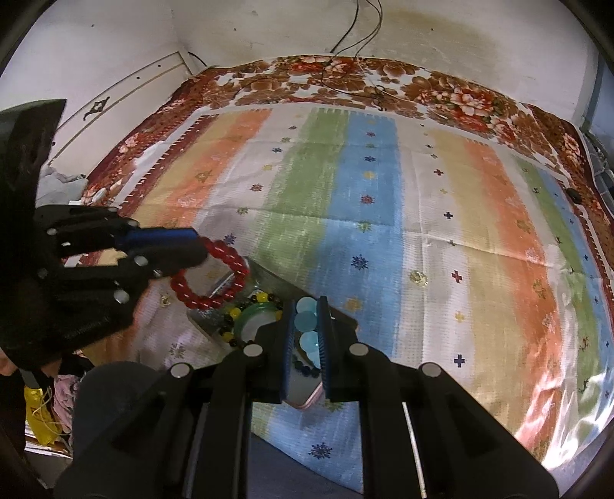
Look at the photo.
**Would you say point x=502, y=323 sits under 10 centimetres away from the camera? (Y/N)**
N.

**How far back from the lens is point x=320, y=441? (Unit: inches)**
7.0 inches.

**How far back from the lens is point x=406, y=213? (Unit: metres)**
0.345 metres.

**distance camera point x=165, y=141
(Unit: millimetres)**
575 millimetres.

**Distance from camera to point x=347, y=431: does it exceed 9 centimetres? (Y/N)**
Y.

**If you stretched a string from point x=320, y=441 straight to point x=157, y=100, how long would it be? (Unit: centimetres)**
127.9 centimetres.

